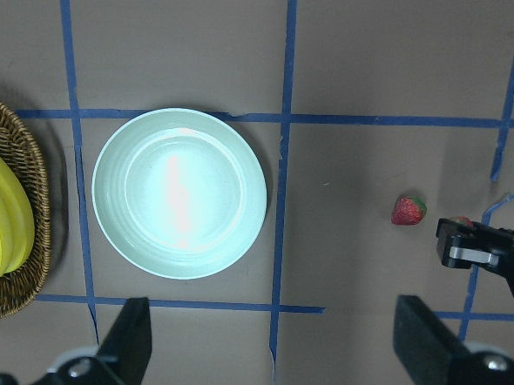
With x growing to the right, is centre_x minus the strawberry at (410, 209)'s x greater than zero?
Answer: No.
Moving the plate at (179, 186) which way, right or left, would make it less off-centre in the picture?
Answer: Right.
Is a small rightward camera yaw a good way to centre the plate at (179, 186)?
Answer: No.
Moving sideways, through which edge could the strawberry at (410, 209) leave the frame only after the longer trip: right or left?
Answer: Left.
